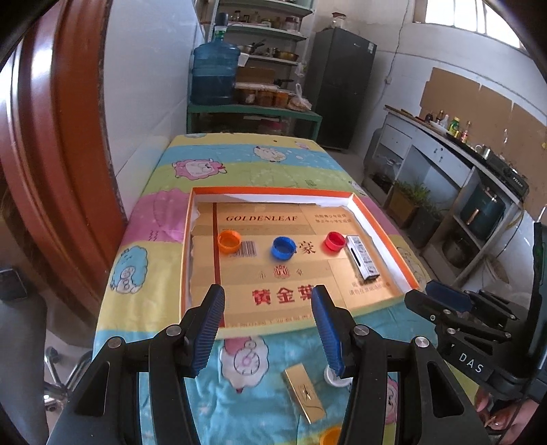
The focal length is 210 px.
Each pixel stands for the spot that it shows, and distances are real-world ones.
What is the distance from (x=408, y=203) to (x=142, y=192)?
4.899 ft

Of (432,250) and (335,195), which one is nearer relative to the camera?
(335,195)

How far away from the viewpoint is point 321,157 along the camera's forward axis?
1.972ft

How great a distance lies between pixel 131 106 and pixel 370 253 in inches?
18.44

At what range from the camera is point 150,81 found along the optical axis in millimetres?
309

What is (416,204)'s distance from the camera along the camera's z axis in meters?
1.177

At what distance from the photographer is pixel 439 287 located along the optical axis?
0.158 meters

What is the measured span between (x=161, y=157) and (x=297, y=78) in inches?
81.13

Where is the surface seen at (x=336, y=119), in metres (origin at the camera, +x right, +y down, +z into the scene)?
(0.749, -1.297, 2.037)

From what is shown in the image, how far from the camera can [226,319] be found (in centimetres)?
20.5

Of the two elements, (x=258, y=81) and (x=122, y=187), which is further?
(x=258, y=81)

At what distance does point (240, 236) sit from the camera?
0.272 m

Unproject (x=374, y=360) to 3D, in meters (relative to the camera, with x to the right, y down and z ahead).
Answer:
(0.036, 0.043, 0.057)

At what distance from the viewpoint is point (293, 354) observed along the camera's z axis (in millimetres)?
188

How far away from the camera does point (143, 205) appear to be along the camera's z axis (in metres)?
0.317

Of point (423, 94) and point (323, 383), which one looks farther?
point (423, 94)

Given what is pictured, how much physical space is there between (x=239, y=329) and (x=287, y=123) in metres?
2.391

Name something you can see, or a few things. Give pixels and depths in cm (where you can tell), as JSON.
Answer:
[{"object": "white box", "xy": [362, 256], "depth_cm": 28.9}, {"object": "white cap", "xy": [333, 377]}, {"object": "red cap", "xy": [334, 240], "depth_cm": 31.4}, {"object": "gold box", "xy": [303, 392], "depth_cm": 14.8}, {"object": "orange cap", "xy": [229, 241], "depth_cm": 27.2}, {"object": "tray", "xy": [383, 236], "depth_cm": 31.3}]
